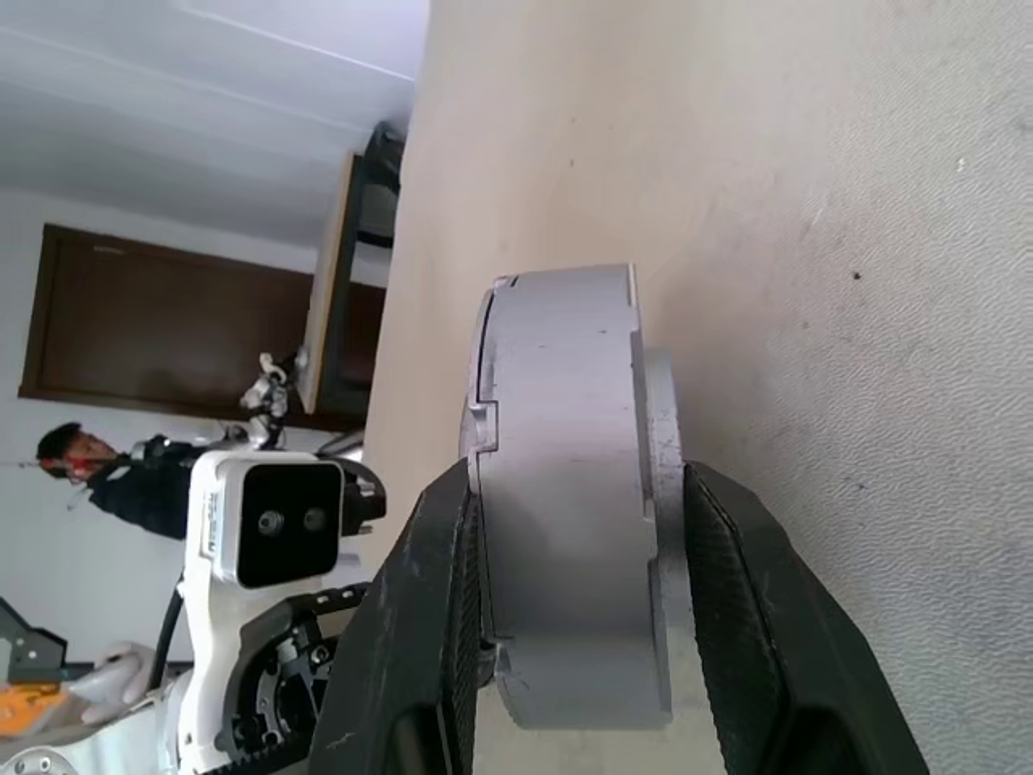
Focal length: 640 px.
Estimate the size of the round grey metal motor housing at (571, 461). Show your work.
Real size: about 7.6 cm
Edge pixels: (554, 272), (597, 727)
Size in the image = sqrt((597 - 554)^2 + (727 - 272)^2) = 457 px
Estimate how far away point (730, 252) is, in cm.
17.2
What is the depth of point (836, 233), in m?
0.14
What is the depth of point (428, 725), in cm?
6.0
